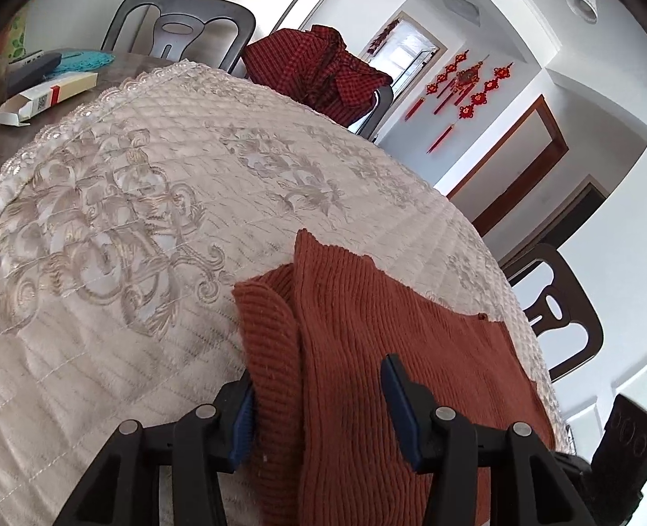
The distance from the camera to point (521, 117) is 71.4 inches.
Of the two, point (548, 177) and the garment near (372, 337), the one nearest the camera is the garment near (372, 337).
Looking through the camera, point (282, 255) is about 7.0 inches away.
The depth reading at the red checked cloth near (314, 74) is 26.1 inches.
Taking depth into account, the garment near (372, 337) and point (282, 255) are 3.1 inches apart.
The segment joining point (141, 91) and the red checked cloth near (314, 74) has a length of 22.9 inches.
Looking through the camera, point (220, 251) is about 6.0 inches away.
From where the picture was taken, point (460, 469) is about 1.8 inches away.
